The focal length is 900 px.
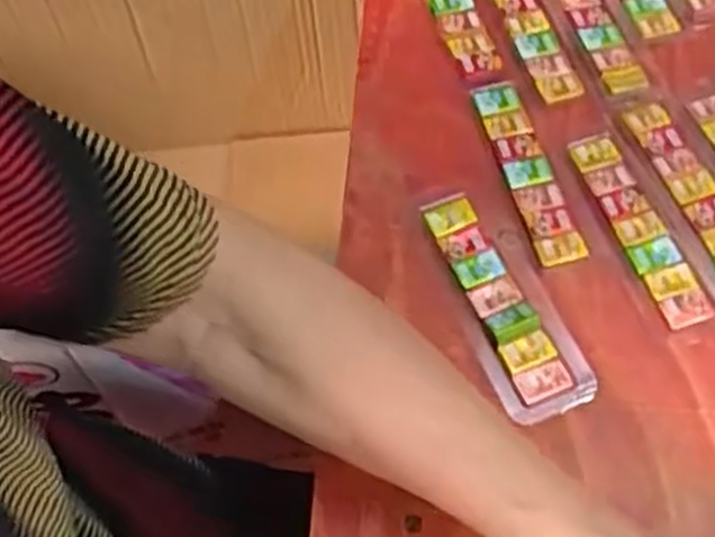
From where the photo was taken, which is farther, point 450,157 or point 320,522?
point 450,157

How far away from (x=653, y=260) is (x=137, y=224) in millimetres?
268

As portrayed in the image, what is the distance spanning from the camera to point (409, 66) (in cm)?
53.7

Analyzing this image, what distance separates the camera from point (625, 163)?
489 mm

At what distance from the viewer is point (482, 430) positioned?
13.46 inches

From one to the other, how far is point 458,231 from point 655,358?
0.396 ft

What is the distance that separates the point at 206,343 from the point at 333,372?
1.99 inches

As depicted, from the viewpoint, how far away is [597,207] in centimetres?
47.6

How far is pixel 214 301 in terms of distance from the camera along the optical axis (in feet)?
1.13

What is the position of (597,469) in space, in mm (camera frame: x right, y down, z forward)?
(112, 93, 408)

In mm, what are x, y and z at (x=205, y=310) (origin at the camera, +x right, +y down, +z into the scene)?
(-57, 16, 346)

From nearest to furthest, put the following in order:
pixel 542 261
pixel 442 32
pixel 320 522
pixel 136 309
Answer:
1. pixel 136 309
2. pixel 320 522
3. pixel 542 261
4. pixel 442 32

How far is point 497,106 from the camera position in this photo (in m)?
0.52

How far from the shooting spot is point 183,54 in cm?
85.2

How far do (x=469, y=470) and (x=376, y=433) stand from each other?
3.9cm

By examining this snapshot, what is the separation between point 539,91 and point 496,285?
0.434 feet

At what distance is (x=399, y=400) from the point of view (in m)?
0.34

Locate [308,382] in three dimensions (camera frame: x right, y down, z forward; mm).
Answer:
(-18, 44, 347)

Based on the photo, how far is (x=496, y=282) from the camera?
1.492 feet

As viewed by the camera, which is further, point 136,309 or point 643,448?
point 643,448

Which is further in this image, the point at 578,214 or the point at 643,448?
the point at 578,214

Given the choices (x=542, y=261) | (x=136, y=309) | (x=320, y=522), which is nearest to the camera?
(x=136, y=309)

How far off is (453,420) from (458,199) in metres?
0.17
